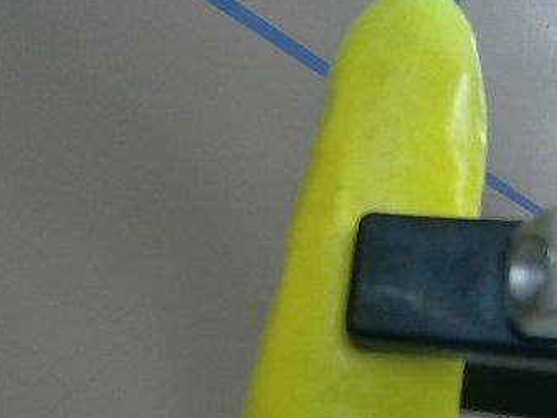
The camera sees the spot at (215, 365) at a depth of 479 millimetres.
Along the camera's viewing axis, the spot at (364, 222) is 128 millimetres out.
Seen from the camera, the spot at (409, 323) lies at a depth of 119 millimetres.
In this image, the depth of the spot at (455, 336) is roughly 116 millimetres.
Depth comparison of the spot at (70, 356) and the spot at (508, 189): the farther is the spot at (508, 189).
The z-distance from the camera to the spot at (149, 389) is 444 millimetres.
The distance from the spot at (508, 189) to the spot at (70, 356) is 458 millimetres.
